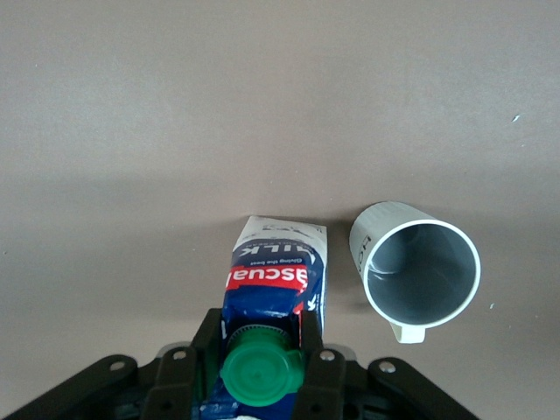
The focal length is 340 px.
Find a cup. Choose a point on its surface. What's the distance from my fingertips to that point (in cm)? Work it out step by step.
Where the fingertips would meet: at (261, 341), depth ≈ 16.4 cm
Cup: at (416, 262), depth ≈ 32.5 cm
Ahead = object depth - fingertip depth = 32.5 - 16.4 = 16.1 cm
Right of the fingertips ≈ 13.9 cm
Down from the fingertips ≈ -1.6 cm
Distance = √(ahead² + right² + down²) = √(16.1² + 13.9² + (-1.6)²) = 21.3 cm
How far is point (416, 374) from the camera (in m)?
0.106
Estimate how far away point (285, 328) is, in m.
0.153
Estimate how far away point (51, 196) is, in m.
0.345
